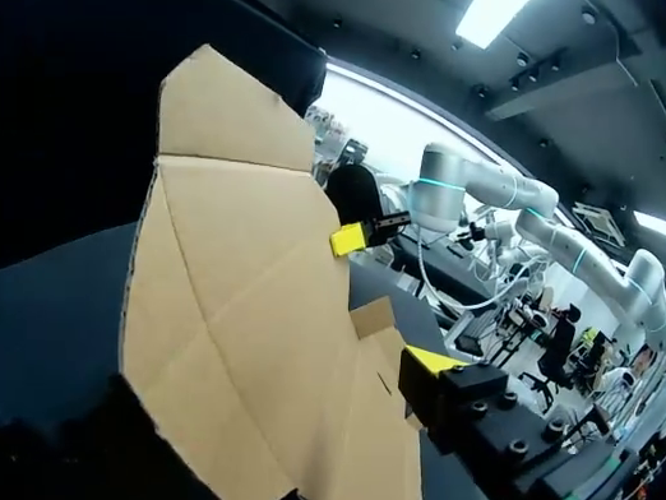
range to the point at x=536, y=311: 1.76 m
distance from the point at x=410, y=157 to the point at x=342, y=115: 1.39 m
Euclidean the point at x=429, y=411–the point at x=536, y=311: 2.43 m
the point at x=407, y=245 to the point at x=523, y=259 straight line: 0.71 m
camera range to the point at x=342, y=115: 4.36 m
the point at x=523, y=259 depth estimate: 1.26 m
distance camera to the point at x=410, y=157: 4.29 m
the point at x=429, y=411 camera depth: 0.08 m
